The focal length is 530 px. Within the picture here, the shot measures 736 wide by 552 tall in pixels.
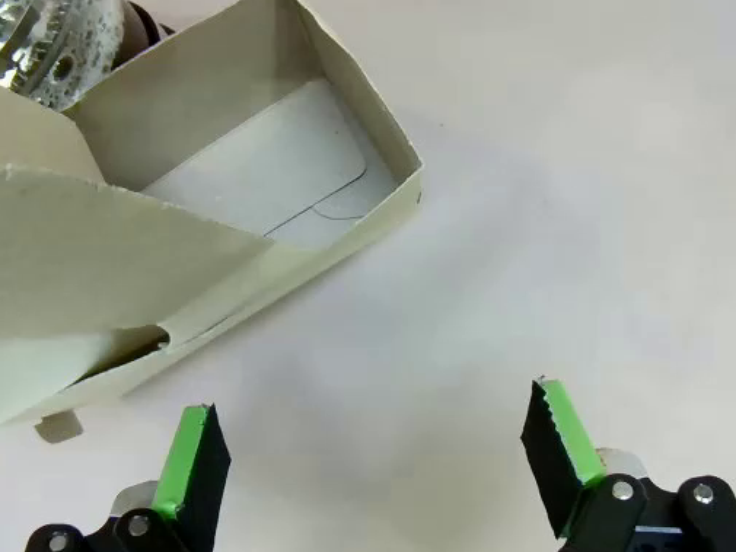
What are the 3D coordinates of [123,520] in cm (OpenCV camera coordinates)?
(-4.8, 4.9, 8.9)

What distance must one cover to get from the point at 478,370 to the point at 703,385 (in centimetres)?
11.8

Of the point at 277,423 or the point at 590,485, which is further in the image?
the point at 277,423

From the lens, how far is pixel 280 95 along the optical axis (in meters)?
0.245

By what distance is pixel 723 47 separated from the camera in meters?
0.230

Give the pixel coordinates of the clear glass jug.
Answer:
(8, 5)

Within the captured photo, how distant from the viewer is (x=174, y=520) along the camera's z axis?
94 millimetres

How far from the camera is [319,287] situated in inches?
9.62

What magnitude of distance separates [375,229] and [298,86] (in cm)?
8.7

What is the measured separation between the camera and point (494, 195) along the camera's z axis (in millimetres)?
239

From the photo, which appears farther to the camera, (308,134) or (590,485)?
(308,134)

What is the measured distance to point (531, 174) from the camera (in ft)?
0.780

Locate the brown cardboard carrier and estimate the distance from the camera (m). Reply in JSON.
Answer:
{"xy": [244, 195], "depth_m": 0.249}

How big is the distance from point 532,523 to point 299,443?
0.120m

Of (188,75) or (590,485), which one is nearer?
(590,485)

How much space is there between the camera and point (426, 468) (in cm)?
23.5

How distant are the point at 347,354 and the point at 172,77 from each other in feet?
0.467

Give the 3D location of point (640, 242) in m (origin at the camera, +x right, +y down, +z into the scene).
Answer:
(0.131, -0.016, 0.231)

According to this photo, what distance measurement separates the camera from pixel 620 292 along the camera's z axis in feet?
0.757
